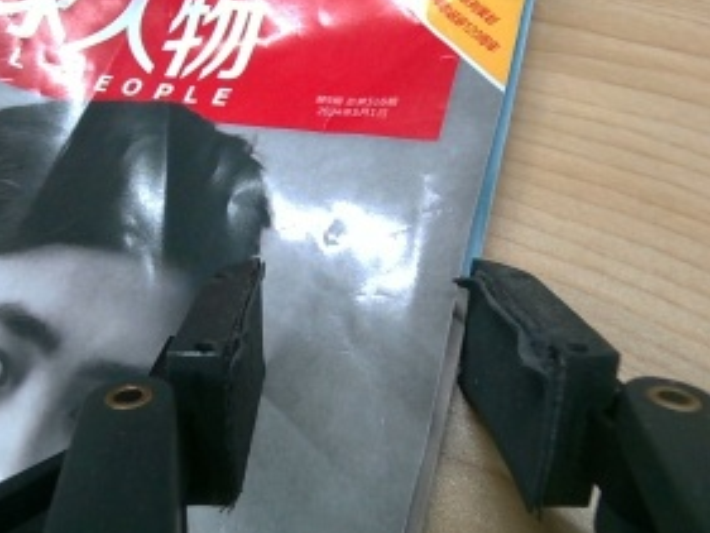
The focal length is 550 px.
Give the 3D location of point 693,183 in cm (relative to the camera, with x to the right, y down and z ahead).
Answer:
(7.7, -1.9, 13.0)

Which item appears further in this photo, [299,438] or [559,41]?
[559,41]

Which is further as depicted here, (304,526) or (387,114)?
(387,114)

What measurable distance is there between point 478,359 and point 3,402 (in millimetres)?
88

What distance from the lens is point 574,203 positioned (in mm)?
132

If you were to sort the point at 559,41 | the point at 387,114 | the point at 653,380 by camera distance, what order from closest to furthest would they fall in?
the point at 653,380 < the point at 387,114 < the point at 559,41

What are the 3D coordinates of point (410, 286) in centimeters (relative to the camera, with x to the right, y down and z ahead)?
(1.0, 0.4, 9.9)

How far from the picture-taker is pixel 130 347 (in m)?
0.103

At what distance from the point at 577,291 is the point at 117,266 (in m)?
0.100

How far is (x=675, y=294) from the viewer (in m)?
0.120

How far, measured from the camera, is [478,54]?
0.412 ft

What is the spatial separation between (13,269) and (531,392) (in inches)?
4.33

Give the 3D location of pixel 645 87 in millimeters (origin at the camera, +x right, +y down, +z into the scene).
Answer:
(73, -45, 143)

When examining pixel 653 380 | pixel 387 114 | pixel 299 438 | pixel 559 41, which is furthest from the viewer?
pixel 559 41

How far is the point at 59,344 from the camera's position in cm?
10.5

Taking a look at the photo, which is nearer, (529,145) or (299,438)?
(299,438)

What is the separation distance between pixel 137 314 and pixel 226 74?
0.234 feet

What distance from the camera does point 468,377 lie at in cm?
9.3

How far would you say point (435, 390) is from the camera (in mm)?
94

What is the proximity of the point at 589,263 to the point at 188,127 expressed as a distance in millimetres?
100

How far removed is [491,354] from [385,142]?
5.5 centimetres

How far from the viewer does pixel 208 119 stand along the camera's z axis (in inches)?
5.33

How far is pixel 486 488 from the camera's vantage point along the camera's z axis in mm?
105
